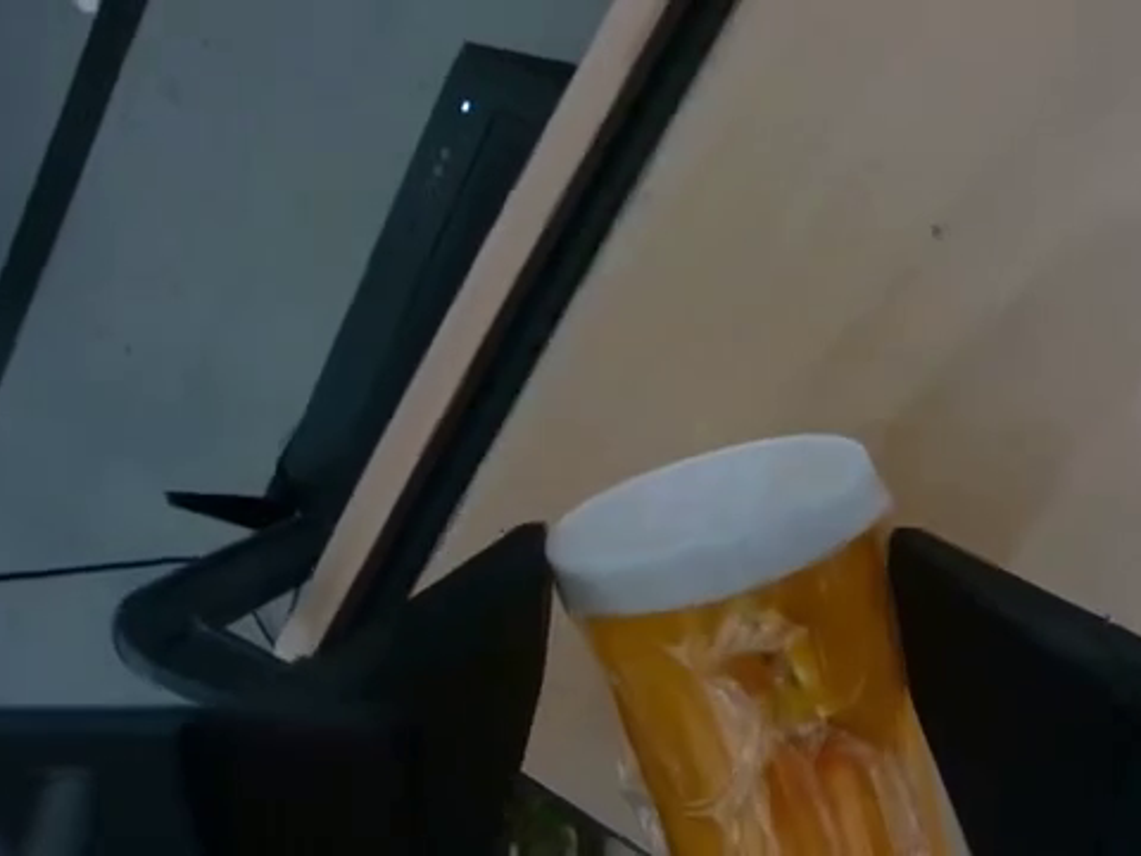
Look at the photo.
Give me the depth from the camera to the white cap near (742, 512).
~95 mm
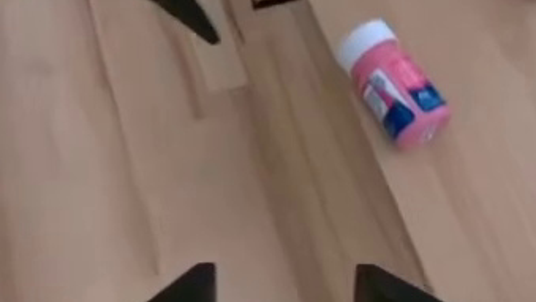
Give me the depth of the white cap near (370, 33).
~322 mm
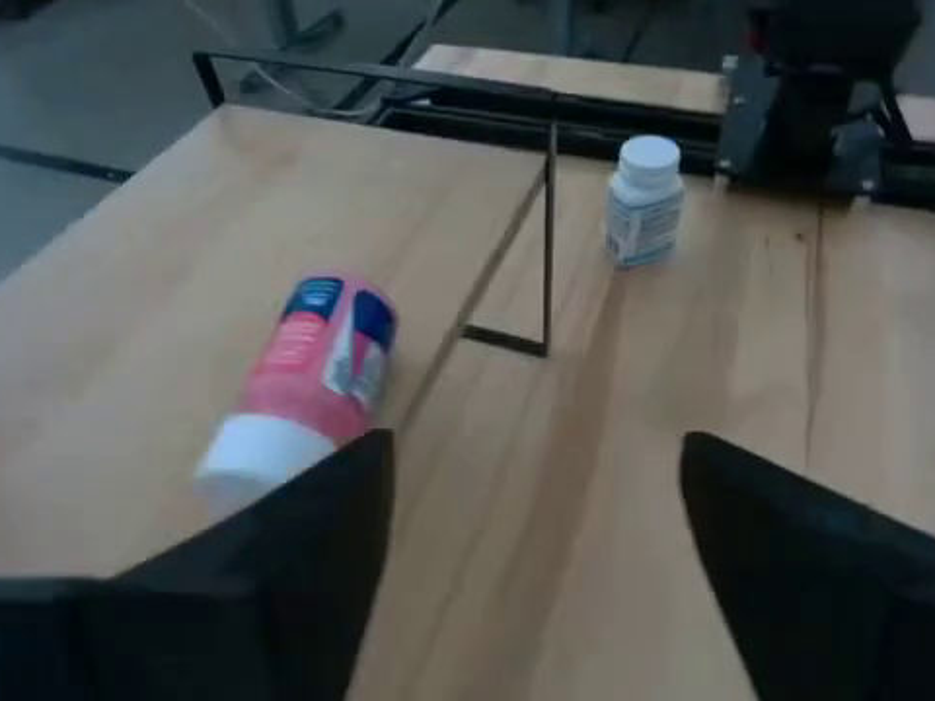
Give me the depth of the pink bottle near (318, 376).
~179 mm
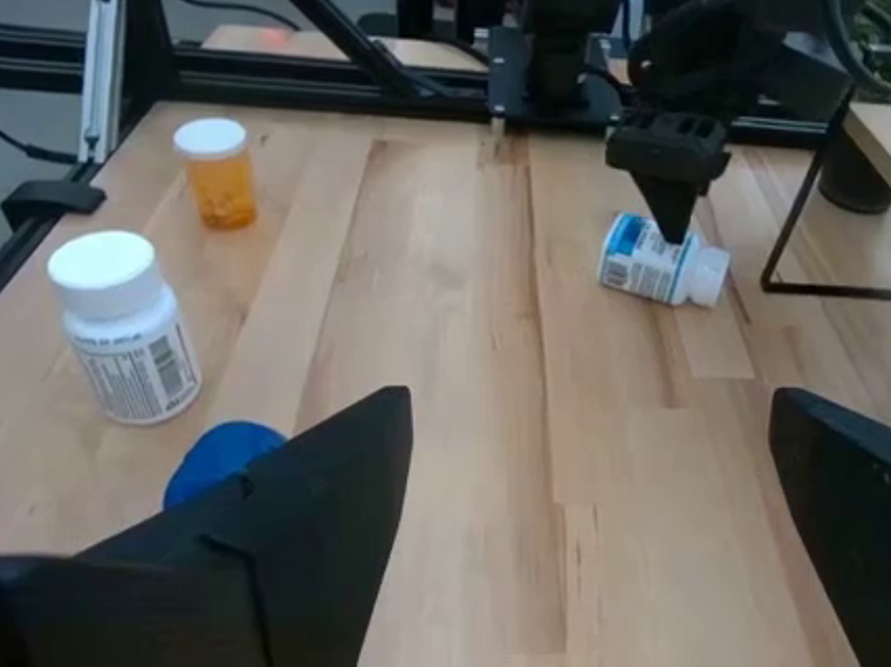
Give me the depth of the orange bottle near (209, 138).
~443 mm
